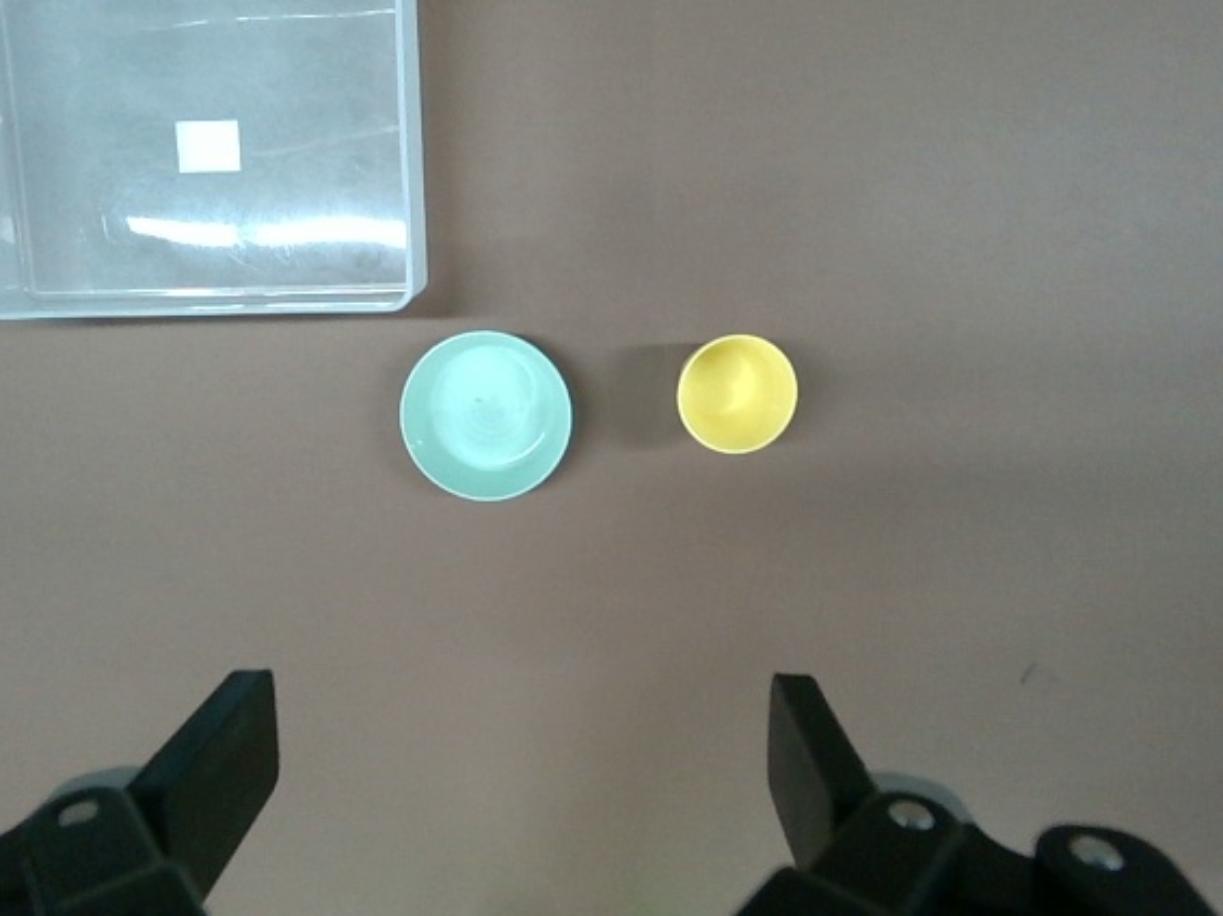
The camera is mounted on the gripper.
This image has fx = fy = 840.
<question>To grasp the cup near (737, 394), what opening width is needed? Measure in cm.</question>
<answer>Close to 8.3 cm.</answer>
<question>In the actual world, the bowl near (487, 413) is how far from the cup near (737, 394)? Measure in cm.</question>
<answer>My estimate is 18.4 cm.</answer>
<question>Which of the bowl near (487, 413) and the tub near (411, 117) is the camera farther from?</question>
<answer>I'd go with the bowl.</answer>
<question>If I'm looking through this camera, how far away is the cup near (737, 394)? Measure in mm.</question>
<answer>I'd estimate 600 mm.</answer>
